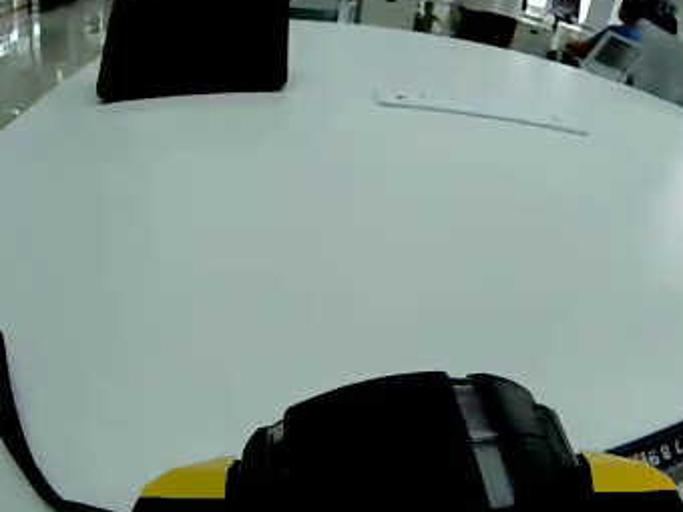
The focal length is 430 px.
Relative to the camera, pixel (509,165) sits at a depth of 35.8 cm.
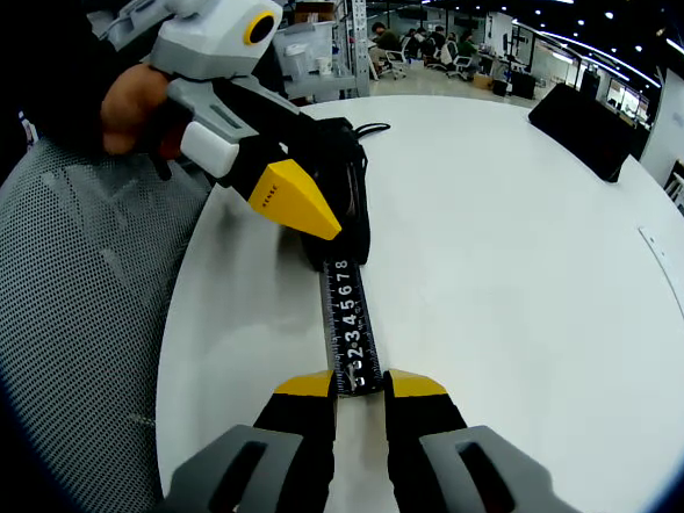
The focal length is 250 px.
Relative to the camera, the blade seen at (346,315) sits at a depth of 13.2 cm.
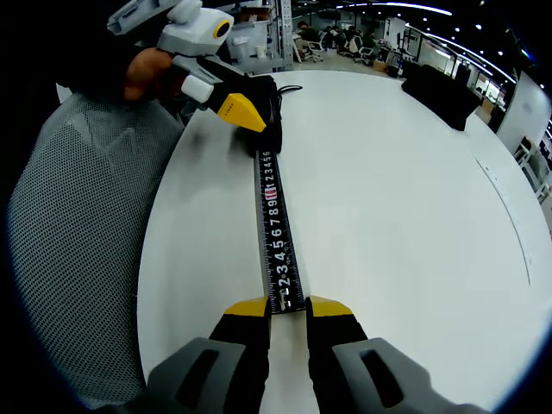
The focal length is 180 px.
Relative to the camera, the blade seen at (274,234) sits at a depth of 14.0 cm.
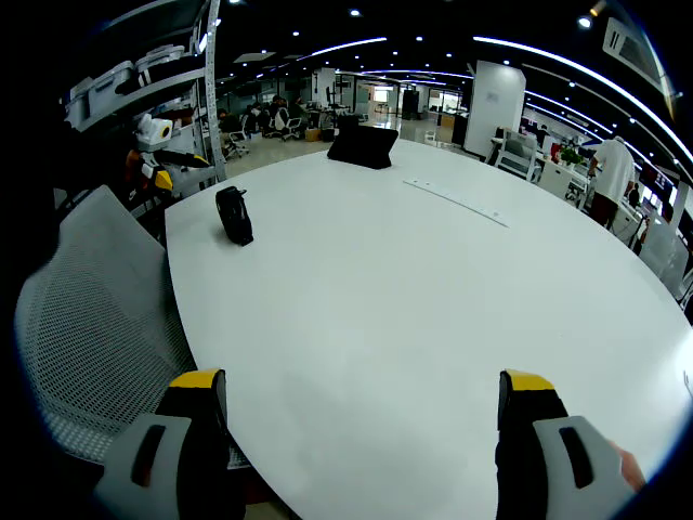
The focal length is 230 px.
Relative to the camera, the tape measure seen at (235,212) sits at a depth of 33.8 cm.
